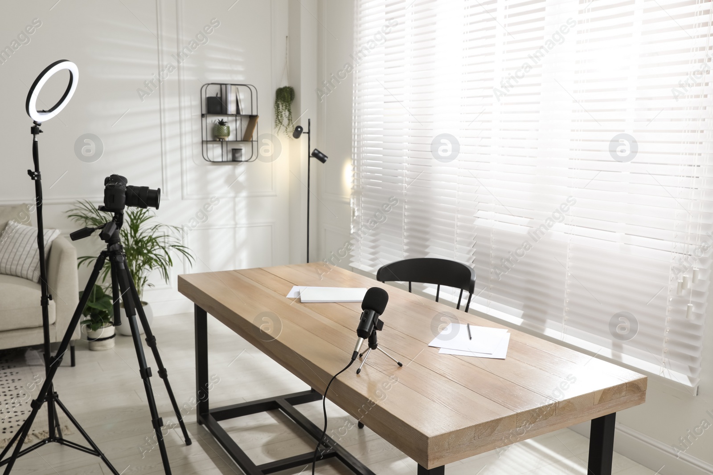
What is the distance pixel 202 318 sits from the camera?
112 inches

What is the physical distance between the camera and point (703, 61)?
2.28 m

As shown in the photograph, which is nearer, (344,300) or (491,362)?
(491,362)

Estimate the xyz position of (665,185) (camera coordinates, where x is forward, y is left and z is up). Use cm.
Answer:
(246, -131, 22)

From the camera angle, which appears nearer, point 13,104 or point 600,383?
point 600,383

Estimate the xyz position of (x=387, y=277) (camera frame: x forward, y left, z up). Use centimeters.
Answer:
(290, -16, -20)

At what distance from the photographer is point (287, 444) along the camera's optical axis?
2.72 meters

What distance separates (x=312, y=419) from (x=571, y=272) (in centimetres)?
151

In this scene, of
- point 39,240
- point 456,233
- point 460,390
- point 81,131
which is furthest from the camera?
point 81,131

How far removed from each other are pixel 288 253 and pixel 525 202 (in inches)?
111

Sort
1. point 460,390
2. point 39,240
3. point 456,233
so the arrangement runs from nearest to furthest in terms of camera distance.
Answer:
point 460,390 → point 39,240 → point 456,233

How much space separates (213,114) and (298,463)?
3.29m

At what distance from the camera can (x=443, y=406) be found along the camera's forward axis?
1.41 metres

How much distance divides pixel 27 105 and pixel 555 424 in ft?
6.79

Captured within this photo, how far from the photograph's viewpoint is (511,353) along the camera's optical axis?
182cm

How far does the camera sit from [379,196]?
4.44m

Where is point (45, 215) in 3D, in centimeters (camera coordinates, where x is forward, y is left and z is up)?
(436, 233, 16)

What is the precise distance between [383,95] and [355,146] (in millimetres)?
531

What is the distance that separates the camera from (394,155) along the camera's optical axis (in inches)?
167

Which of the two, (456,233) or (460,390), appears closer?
(460,390)

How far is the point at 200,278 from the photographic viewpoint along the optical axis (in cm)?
275

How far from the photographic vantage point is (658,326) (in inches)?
98.2

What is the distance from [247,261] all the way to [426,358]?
3.73 meters
